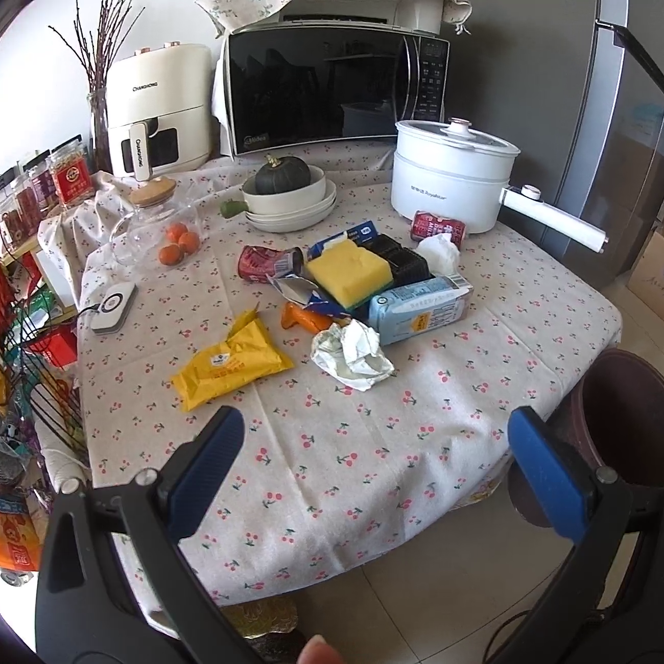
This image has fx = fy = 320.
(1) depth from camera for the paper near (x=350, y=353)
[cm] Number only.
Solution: 28.4
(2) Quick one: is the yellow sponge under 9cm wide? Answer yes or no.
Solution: yes
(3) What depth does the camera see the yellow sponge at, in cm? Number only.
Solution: 31.9
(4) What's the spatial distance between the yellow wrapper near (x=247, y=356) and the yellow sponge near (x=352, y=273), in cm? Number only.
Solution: 13.9
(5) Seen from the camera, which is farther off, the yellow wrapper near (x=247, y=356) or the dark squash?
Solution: dark squash
